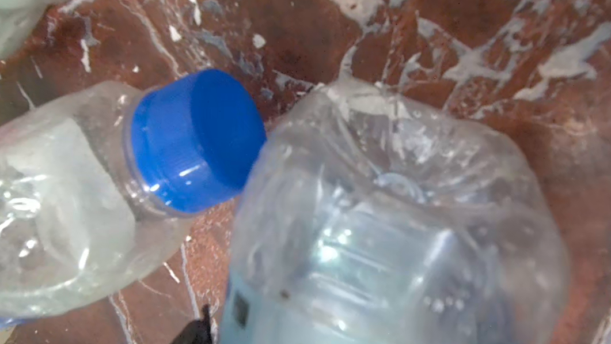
(1) If the blue-capped bottle at pixel (x=36, y=216) stays perfectly still, does the gripper have to move to the right to line up with it?
Solution: No.
(2) Can you tell me whether moving the gripper 20 mm forward would leave its fingertips short of the blue-capped bottle at pixel (x=36, y=216)?
Solution: No.
